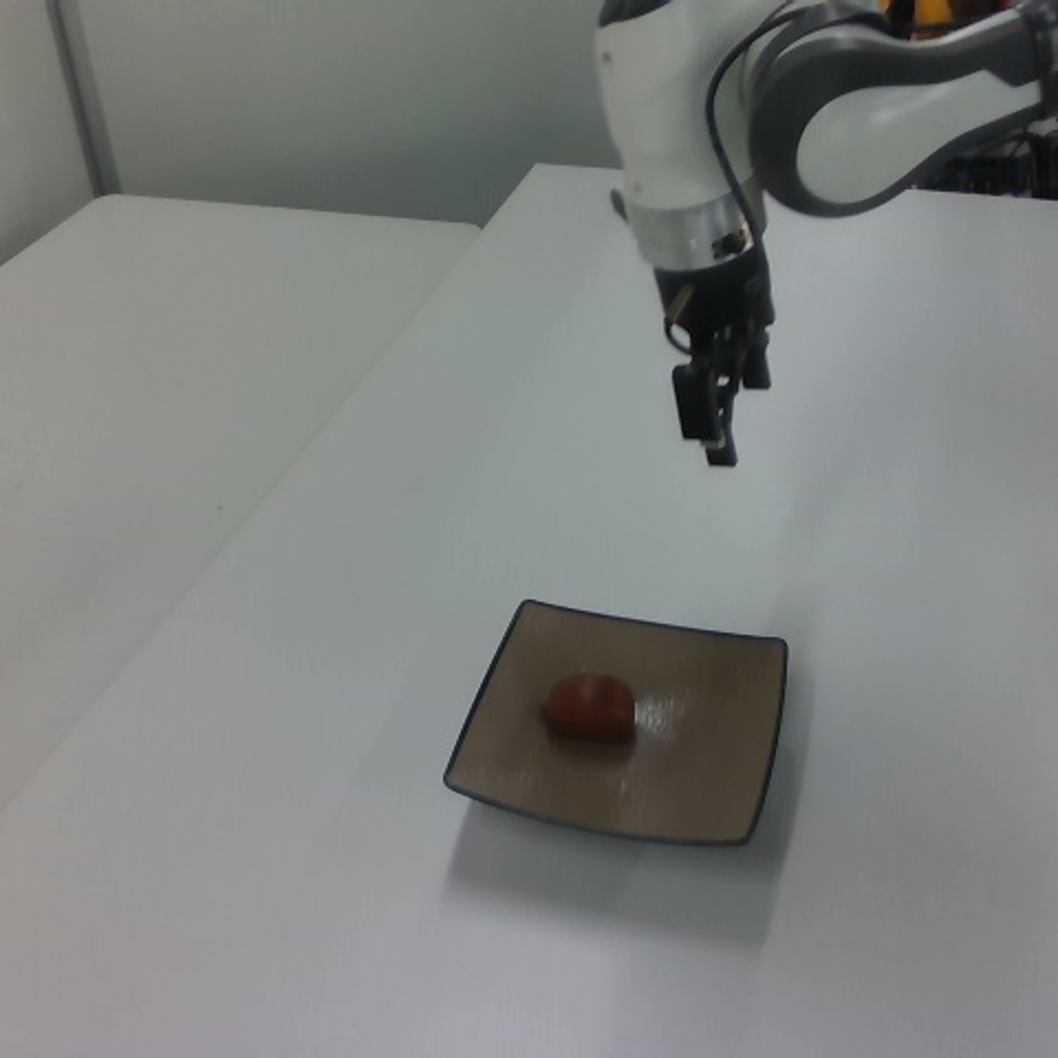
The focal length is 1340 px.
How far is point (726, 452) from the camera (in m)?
0.988
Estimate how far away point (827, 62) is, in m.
0.736
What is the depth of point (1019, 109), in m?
0.745
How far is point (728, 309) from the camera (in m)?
0.921
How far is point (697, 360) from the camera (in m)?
0.940
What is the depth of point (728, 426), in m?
0.968
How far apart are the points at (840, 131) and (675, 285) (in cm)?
20.0
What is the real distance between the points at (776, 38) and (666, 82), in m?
0.068
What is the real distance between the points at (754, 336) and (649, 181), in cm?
18.2
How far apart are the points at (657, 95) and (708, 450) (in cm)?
27.6
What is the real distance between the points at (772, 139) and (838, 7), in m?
0.102
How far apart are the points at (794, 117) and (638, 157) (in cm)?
13.2
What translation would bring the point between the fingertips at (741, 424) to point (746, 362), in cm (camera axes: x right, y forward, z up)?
0.6, 1.2, 4.9
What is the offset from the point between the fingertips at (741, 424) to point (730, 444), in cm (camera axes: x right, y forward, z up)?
-1.8, -4.9, -1.8
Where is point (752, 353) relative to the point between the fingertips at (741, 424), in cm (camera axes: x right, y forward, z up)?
0.9, 0.3, 5.5
